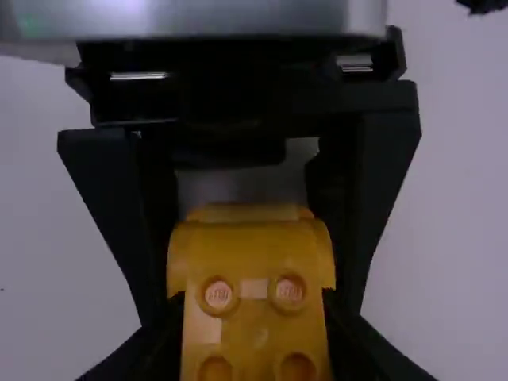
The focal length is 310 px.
Up/down to aim the gripper at the studded yellow block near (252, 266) (camera frame) = Up
